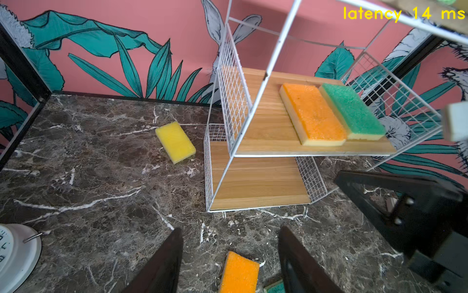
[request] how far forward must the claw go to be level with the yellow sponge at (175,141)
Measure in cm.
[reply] 35.5
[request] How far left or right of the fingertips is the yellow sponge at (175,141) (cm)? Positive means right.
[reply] -15.3
